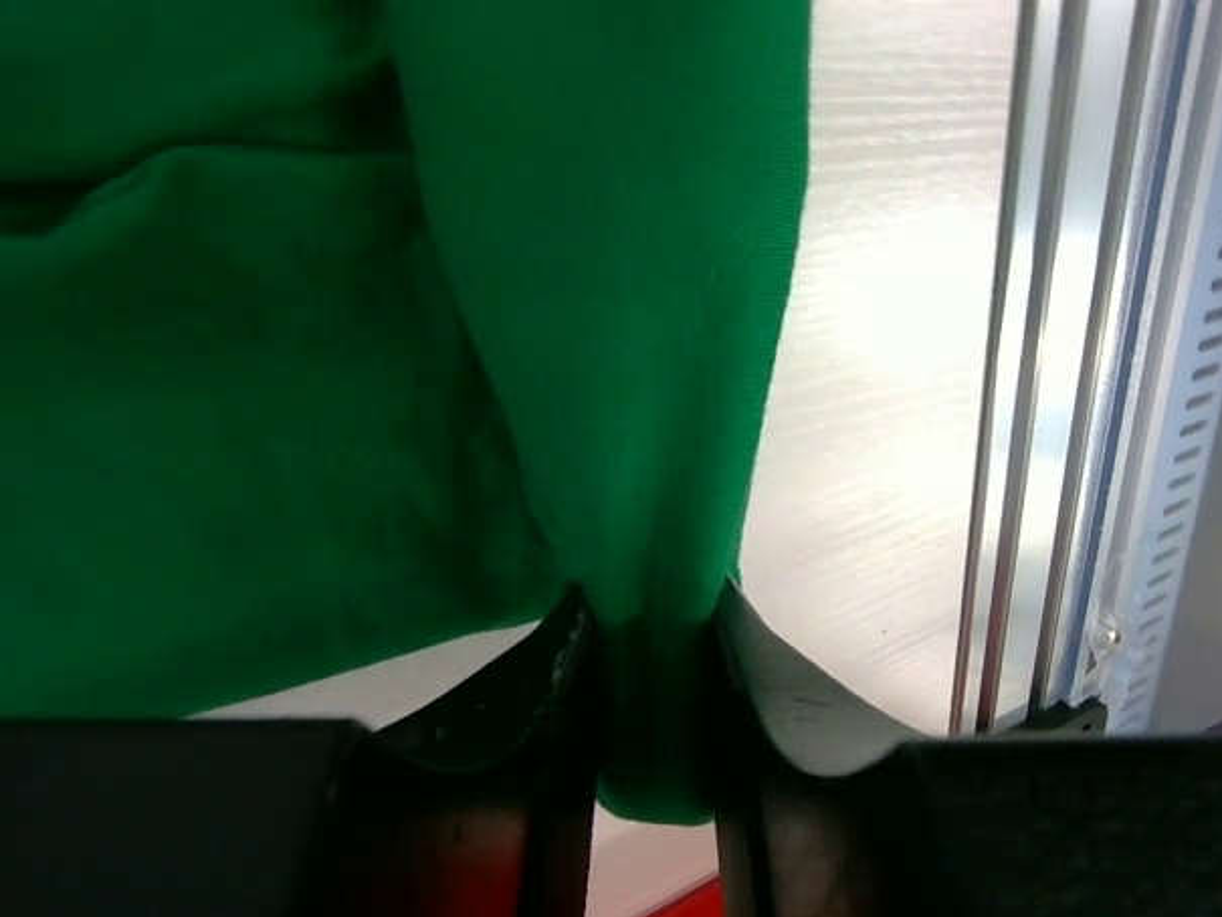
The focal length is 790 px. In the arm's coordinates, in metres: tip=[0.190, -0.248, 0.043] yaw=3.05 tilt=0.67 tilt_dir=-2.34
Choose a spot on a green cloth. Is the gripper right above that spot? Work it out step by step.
Green cloth: pixel (392, 297)
Where the gripper would land: (572, 512)
Offset right in the picture ≈ -0.034 m
Offset up in the picture ≈ 0.051 m
Picture right, in the arm's axes = (cos(yaw), sin(yaw)) = (cos(3.05), sin(3.05)) = (-0.996, 0.091)
Picture up, in the arm's axes = (-sin(yaw), cos(yaw)) = (-0.091, -0.996)
Move = offset right × picture right + offset up × picture up = -0.034 × (-0.996, 0.091) + 0.051 × (-0.091, -0.996) = (0.029, -0.054) m
Target = tip + move = (0.190, -0.248) + (0.029, -0.054) = (0.219, -0.302) m
Distance to move = √(0.029² + (-0.054)²) = 0.061 m
Lined up (within 0.02 m)? 0.061 ≥ 0.02, so no
